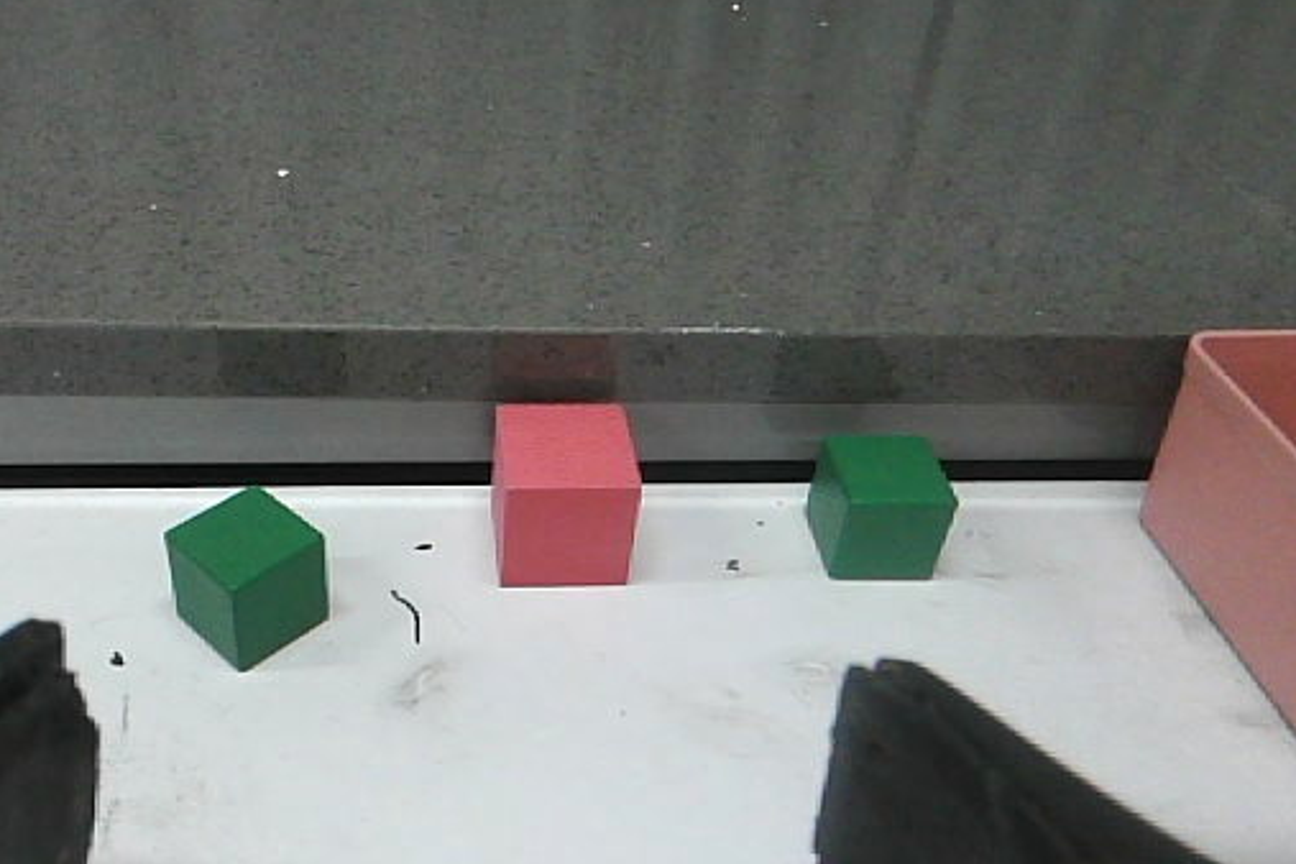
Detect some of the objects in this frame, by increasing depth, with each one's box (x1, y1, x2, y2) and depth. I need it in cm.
1. green cube: [164, 488, 327, 672], 50.8 cm
2. red block: [493, 404, 642, 585], 54.1 cm
3. green cube: [808, 435, 959, 580], 55.6 cm

